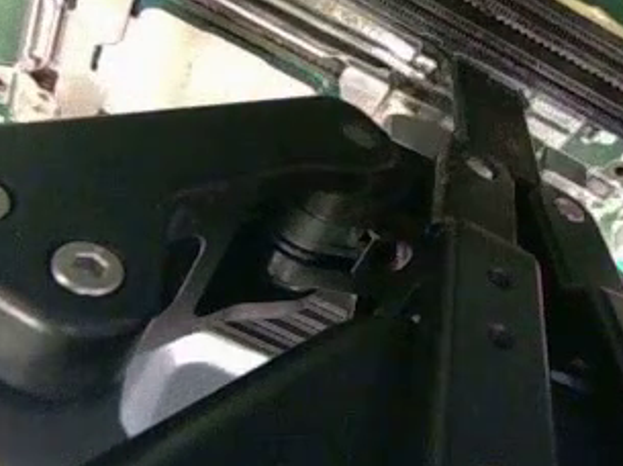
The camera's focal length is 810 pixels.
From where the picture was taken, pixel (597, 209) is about 17.0 centimetres away.
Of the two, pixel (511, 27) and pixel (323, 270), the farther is pixel (511, 27).
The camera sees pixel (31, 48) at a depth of 17.6 centimetres.
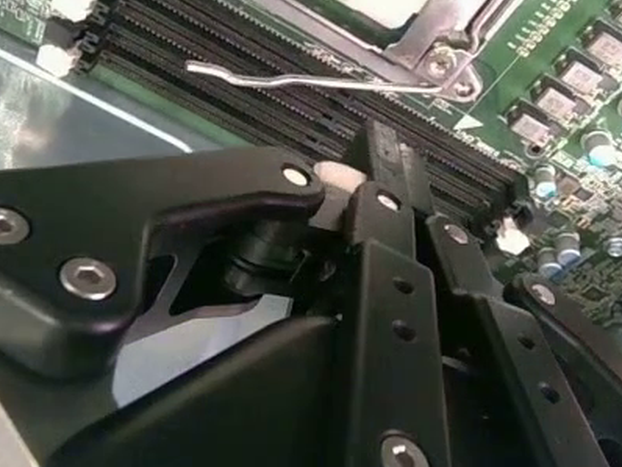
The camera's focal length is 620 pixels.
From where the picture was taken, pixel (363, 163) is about 14.5 centimetres away.
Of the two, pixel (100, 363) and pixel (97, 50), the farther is pixel (97, 50).
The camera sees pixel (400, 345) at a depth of 8.3 centimetres.
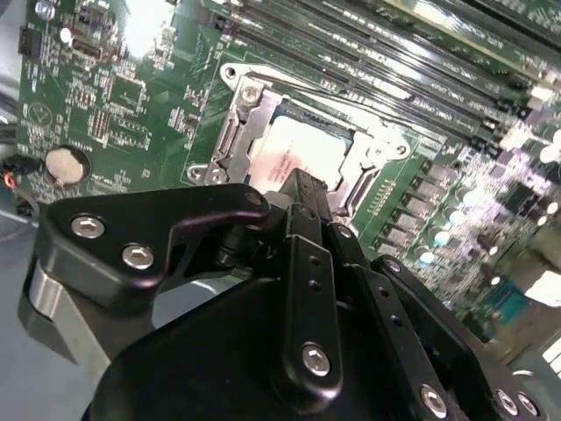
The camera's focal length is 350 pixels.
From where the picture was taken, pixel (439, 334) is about 10.0 centimetres away.
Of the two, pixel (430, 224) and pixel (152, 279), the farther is pixel (430, 224).
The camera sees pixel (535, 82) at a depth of 15.4 centimetres.
